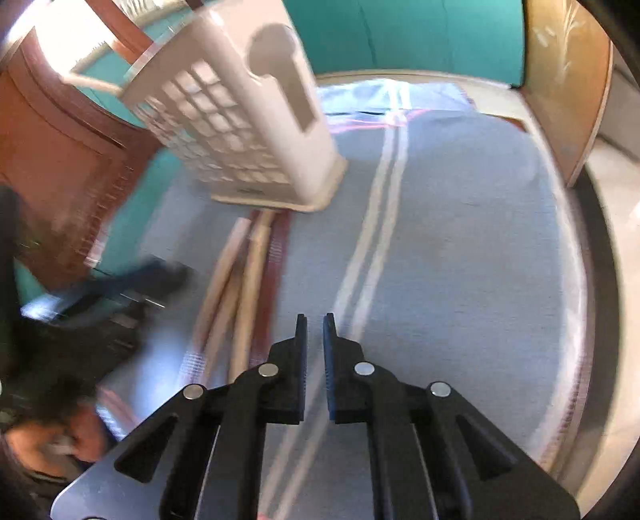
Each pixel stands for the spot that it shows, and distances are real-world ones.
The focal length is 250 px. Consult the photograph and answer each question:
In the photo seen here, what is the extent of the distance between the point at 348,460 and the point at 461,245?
0.132 metres

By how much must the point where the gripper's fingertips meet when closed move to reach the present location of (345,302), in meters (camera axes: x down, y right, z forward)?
(-0.014, 0.015, 0.004)

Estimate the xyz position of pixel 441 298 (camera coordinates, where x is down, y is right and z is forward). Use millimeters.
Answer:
(20, 65, 116)

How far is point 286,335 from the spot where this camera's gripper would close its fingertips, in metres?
0.020

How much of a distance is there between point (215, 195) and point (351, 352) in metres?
0.190

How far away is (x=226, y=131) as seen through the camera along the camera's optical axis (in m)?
0.135

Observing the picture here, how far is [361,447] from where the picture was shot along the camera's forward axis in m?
0.095

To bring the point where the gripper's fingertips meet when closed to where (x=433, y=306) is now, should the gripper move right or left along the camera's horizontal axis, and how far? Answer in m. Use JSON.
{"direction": "right", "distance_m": 0.059}

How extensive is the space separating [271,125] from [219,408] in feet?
0.466

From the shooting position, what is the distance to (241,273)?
0.539 feet

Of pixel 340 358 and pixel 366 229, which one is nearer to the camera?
pixel 340 358

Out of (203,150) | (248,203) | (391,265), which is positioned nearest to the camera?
(391,265)

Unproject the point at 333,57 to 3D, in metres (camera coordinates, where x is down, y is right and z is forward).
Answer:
(-1.162, 0.100, 1.052)

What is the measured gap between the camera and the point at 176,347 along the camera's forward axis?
0.155 meters

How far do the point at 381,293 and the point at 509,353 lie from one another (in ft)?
0.263

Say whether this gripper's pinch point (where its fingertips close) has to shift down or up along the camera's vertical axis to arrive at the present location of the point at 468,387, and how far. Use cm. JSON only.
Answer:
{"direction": "down", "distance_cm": 2.6}

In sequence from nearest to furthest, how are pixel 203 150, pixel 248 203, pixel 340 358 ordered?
pixel 340 358
pixel 203 150
pixel 248 203

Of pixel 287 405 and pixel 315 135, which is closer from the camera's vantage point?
pixel 287 405

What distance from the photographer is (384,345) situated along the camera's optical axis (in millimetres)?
116

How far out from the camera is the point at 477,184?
0.441 feet

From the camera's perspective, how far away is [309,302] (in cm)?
14.0

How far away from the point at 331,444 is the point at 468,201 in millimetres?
163

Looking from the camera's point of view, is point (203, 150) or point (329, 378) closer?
point (329, 378)

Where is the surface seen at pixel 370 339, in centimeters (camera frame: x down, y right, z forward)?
(4.0, 2.8, 11.9)

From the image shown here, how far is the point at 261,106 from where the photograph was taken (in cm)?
11.7

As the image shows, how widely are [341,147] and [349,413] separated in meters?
0.190

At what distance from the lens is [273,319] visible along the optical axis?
143mm
